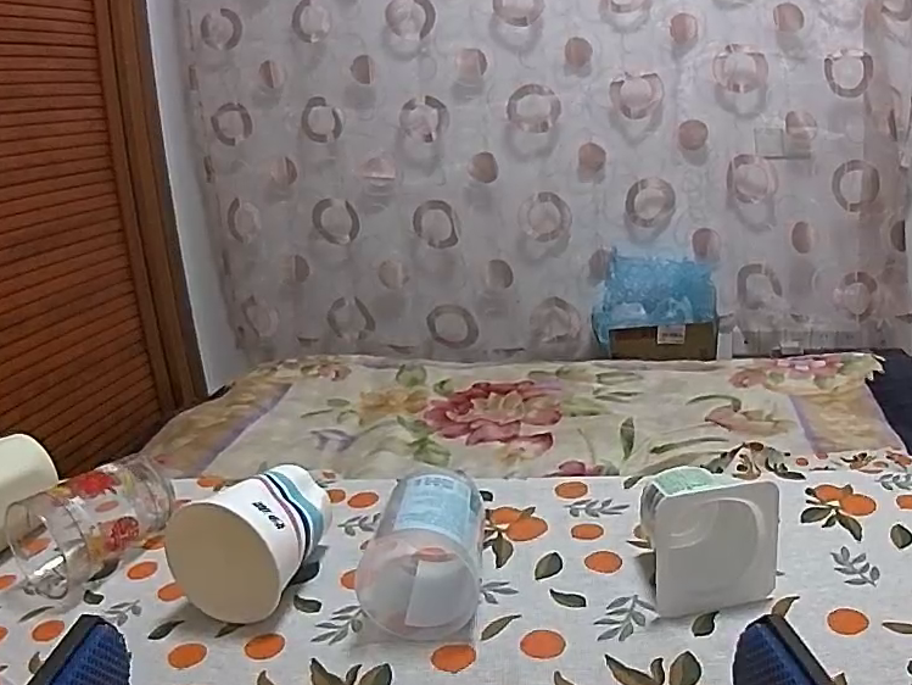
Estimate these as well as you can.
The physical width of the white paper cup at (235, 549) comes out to 0.09 metres.
